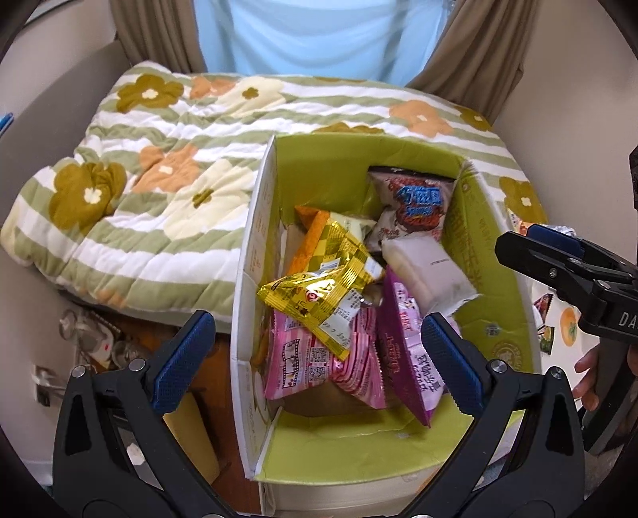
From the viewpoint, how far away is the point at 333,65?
1.11m

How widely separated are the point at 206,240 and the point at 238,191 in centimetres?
15.9

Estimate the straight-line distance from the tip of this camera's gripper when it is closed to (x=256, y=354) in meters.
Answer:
0.07

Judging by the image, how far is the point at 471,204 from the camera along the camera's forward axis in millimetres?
259

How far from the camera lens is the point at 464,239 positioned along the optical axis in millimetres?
271

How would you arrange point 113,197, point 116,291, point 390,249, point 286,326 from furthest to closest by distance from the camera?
point 113,197, point 116,291, point 390,249, point 286,326

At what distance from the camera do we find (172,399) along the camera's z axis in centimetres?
6.0

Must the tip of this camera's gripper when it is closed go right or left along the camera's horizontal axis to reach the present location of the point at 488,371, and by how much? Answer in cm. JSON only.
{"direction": "right", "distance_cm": 5.7}

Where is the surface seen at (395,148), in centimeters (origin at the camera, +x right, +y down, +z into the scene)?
(9.0, -11.7, 26.7)

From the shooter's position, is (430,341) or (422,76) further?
(422,76)

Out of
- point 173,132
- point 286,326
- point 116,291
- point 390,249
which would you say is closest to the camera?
point 286,326

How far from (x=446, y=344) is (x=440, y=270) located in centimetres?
15.2

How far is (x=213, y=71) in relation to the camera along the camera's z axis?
1.04 meters

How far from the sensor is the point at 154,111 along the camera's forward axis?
2.094 ft

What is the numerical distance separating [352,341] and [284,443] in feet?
0.36

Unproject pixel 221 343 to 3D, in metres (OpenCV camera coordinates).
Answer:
(-0.386, 0.378, 0.842)

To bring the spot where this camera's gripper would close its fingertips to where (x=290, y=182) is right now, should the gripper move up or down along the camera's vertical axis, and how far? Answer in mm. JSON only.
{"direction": "up", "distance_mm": 109}

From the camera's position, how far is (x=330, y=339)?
18.6 centimetres

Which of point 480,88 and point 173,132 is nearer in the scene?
point 173,132

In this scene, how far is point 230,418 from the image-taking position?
0.70 meters

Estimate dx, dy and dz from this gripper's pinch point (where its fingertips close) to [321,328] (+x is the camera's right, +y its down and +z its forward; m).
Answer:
(0.001, 0.030, 0.054)

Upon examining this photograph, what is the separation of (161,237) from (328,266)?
0.48 meters

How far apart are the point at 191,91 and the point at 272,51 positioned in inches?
21.86

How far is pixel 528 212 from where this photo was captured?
0.66 m

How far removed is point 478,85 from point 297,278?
5.062 feet

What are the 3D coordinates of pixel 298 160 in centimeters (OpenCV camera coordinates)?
(-2.5, -9.5, 26.1)

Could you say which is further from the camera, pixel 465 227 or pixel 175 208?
pixel 175 208
